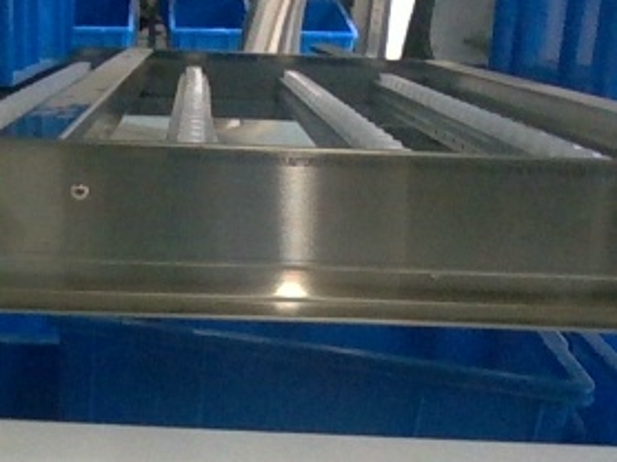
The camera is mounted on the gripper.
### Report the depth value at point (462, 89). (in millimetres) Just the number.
1243

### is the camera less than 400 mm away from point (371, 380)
no

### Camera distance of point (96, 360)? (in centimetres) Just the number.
78.2

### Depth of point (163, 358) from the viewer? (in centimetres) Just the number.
77.5

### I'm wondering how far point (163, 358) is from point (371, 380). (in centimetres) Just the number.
18.5

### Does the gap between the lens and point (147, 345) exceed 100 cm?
no

